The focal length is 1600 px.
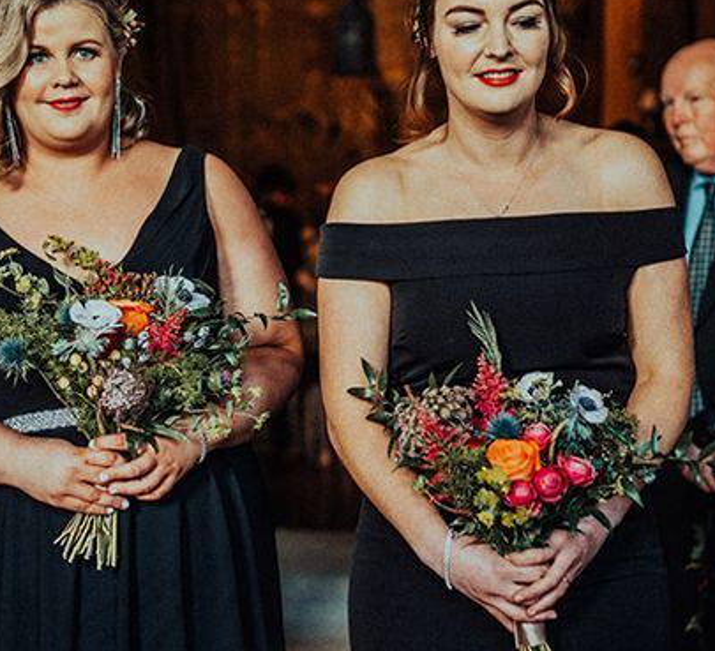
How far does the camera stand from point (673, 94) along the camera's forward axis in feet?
15.2

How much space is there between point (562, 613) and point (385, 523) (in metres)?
0.30

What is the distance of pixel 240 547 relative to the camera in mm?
2687

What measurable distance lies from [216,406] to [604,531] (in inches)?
25.8

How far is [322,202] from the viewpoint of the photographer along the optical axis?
15.1m

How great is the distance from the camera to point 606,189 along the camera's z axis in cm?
240

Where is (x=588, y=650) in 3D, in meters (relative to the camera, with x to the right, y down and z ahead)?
(0.34, 0.48, 2.31)

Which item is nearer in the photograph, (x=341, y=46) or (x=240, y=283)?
(x=240, y=283)

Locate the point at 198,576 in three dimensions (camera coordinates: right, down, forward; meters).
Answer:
(-0.26, 0.41, 2.65)

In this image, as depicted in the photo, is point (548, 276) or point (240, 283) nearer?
point (548, 276)

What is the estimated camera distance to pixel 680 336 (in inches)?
94.1

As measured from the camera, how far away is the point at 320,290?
241 centimetres

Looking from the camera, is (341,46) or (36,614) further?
(341,46)

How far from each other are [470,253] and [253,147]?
1349 cm

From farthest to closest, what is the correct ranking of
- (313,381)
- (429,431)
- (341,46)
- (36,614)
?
1. (341,46)
2. (313,381)
3. (36,614)
4. (429,431)

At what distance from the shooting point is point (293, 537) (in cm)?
796

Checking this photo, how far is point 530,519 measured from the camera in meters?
2.12

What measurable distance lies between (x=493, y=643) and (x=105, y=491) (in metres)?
0.66

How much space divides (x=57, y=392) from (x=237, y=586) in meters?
0.45

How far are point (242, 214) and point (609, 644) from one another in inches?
39.3

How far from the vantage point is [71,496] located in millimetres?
2527

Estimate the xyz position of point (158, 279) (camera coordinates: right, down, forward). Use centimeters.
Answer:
(-31, -7, 248)

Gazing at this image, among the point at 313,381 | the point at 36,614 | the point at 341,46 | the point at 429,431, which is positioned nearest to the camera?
the point at 429,431
